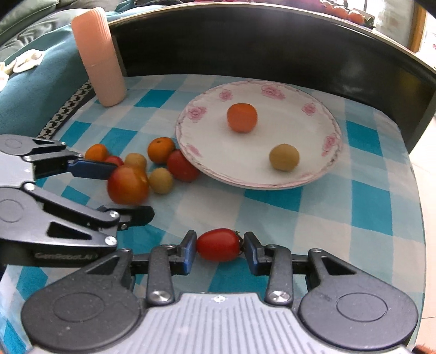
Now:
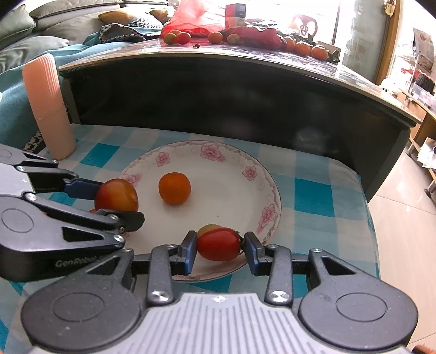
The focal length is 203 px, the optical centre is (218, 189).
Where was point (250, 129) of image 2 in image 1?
[303, 75]
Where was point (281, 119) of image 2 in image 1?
[331, 67]
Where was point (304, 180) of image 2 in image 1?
[354, 123]
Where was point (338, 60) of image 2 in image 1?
[373, 26]
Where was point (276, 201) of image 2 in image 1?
[336, 130]
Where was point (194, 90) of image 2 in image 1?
[251, 37]
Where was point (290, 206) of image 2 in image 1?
[345, 141]
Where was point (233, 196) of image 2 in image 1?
[296, 128]
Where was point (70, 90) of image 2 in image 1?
[116, 45]
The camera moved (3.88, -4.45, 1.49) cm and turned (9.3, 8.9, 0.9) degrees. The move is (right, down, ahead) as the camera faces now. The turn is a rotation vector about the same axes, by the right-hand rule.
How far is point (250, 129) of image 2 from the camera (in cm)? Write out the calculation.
Match in image 1: (303, 75)
Lens distortion: too large to triangulate
Depth by eye: about 28.8 cm
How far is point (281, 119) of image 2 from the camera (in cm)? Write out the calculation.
Match in image 1: (331, 67)
Lens distortion: too large to triangulate
Depth by eye: about 26.2 cm
